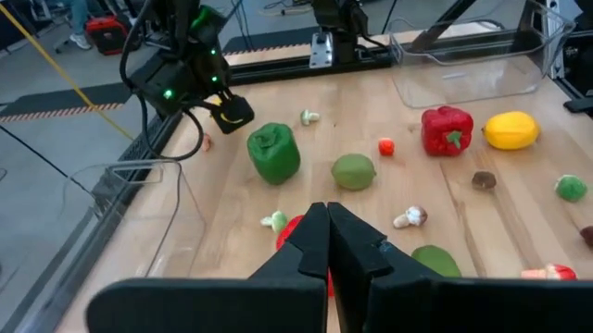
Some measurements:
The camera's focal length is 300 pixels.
To protect a centred gripper from the red pepper at pixel (446, 129), on which side should a bumper pad go, right or left?
=> Right
In a left-to-right scan of the image, is the red pepper at pixel (446, 129) met after or before the midpoint?
=> After
